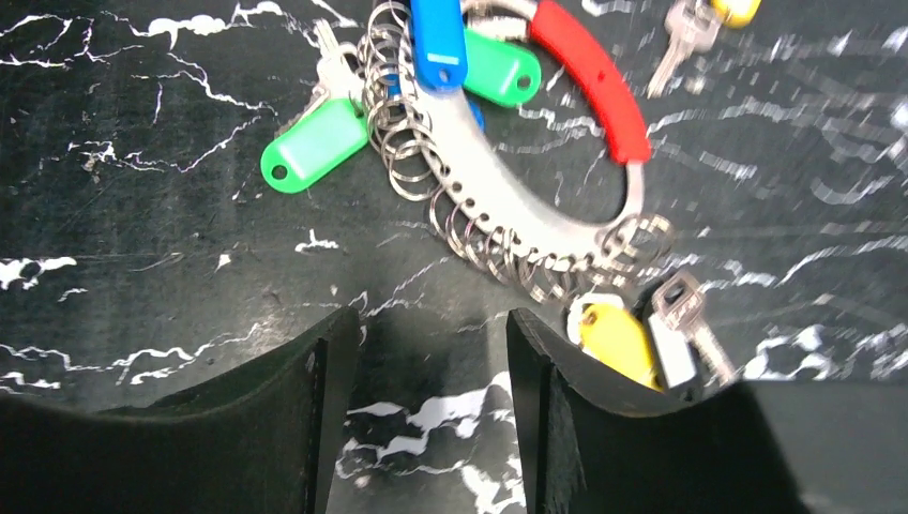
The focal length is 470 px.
camera to the blue key at <433, 63> distance pls
=> ~0.182 meters
What's the green key at <329, 134>'s width?
=> ~0.022 meters
What distance separates the blue key at <433, 63> from the green key at <329, 134>?
=> ~0.049 meters
How long is the green key at <329, 134> at its longest point?
=> ~0.045 meters
